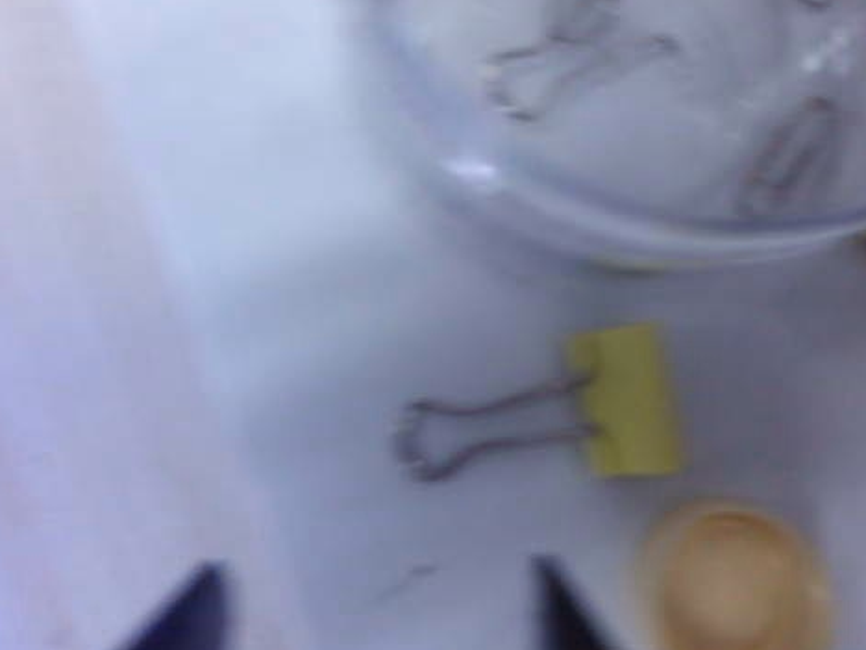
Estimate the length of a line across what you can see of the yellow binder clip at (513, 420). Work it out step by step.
True span ≈ 5.1 cm
Edge pixels: (394, 440), (672, 395)
Apparent span = √((672 − 394)² + (440 − 395)²) = 282 px
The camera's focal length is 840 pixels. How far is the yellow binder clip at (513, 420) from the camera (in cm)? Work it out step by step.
Distance = focal length × true span / apparent span = 840 × 5.1 / 282 = 15.2 cm
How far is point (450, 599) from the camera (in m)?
0.149
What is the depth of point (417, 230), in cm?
15.7
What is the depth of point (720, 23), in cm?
16.7
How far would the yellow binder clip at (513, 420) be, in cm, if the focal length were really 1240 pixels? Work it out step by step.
Distance = focal length × true span / apparent span = 1240 × 5.1 / 282 = 22.4 cm
